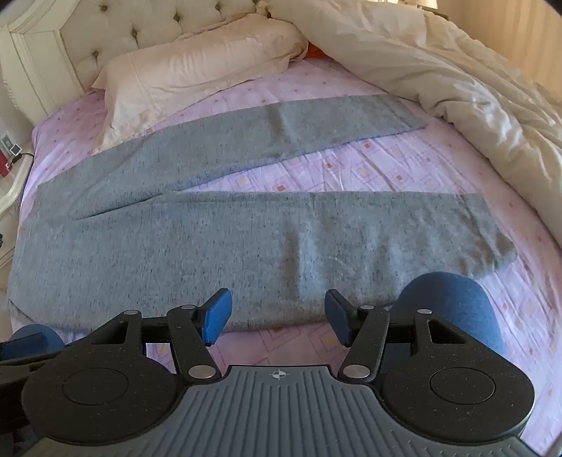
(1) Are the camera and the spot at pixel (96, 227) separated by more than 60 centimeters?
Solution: nope
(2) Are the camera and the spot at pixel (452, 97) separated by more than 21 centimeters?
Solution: yep
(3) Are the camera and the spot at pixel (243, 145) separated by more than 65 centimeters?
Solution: nope
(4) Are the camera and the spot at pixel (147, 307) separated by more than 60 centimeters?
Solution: nope
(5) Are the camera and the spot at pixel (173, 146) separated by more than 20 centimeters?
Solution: yep
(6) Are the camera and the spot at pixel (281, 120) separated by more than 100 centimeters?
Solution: nope
